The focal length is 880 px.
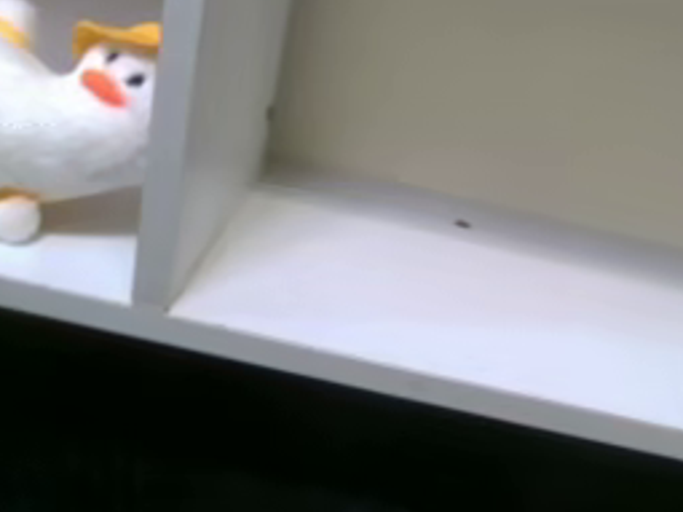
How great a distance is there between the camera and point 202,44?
290 millimetres

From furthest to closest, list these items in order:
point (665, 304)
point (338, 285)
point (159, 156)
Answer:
point (665, 304)
point (338, 285)
point (159, 156)

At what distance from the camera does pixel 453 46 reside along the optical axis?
45.5 cm

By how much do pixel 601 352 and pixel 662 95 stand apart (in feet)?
0.543

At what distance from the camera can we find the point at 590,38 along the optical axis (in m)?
0.445

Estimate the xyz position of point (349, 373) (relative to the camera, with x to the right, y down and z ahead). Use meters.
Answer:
(0.003, 0.043, 0.318)

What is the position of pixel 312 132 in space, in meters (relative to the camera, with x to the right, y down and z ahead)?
(-0.015, -0.065, 0.481)

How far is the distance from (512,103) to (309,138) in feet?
0.360

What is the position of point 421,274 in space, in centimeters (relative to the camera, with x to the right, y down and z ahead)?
(3.6, 0.9, 38.9)

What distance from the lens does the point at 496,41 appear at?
45.1 cm

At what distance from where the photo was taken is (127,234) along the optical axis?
1.176 feet

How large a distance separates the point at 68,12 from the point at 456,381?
0.283 metres

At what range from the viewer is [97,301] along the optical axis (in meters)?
0.316

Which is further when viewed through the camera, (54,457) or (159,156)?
(54,457)

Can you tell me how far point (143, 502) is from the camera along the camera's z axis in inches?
13.83

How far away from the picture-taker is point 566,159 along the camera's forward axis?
0.469 m

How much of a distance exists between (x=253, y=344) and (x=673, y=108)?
10.55 inches

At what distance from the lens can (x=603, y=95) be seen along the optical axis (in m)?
0.454

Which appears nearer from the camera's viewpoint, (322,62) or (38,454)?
(38,454)

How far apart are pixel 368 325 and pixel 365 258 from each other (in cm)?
6.3

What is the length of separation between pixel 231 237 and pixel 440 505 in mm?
150

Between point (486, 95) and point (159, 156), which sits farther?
point (486, 95)

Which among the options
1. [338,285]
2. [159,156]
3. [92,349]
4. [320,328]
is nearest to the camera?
[159,156]
